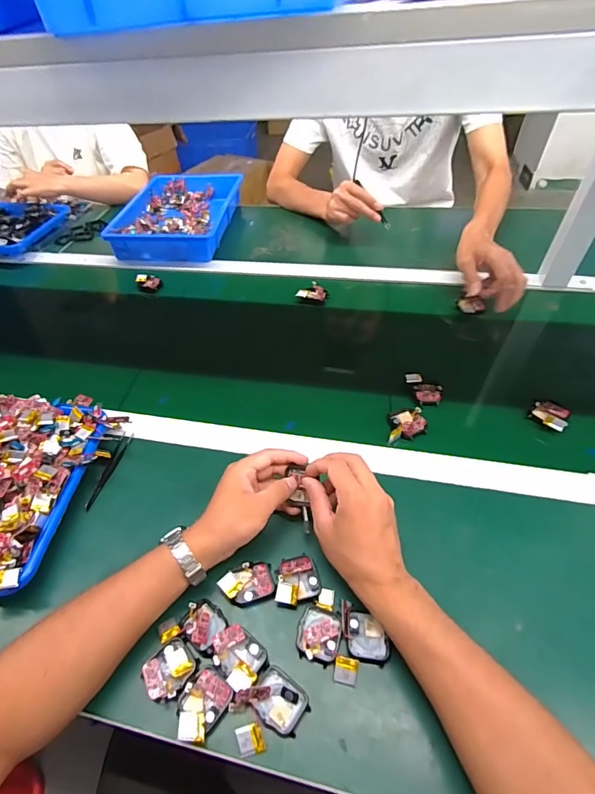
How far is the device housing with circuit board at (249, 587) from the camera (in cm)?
42.8
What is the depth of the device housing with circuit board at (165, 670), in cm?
38.7
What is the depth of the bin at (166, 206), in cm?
96.8
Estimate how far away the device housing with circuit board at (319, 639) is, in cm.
39.8
